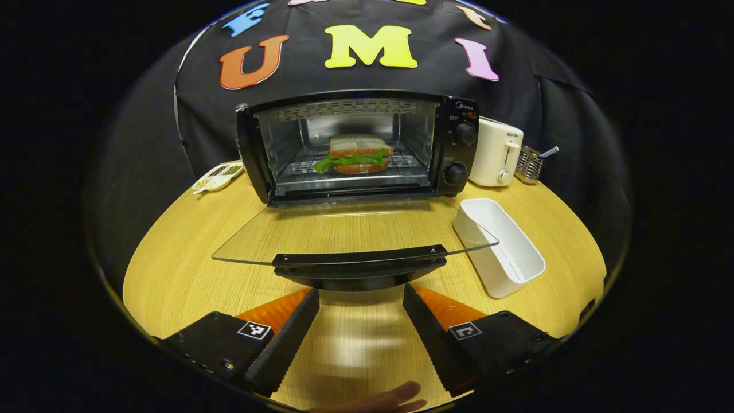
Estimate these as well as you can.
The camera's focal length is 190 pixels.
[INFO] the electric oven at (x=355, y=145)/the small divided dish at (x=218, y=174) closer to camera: the electric oven
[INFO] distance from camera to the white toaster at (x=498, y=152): 25.6 cm
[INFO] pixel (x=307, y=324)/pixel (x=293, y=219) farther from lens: pixel (x=293, y=219)
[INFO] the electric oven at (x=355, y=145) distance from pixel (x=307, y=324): 26.3 cm
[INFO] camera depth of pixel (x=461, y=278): 17.3 cm
